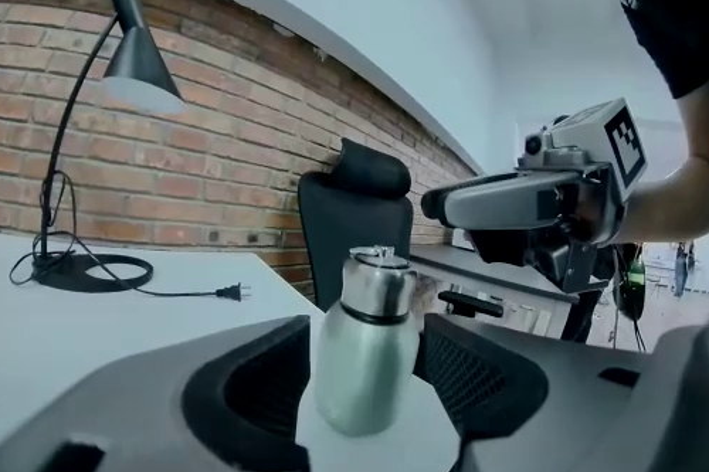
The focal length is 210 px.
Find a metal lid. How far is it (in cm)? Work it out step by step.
Pixel: (377, 278)
Edges: (344, 279), (415, 283)
Span in the image = √((415 - 344)² + (283 - 279)²) = 71 px
Real span ≈ 4.4 cm
Depth = focal length × real span / span in the image = 210 × 4.4 / 71 = 13.0 cm
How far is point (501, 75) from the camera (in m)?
1.836
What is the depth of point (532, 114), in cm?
167.5
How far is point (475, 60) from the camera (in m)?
1.379
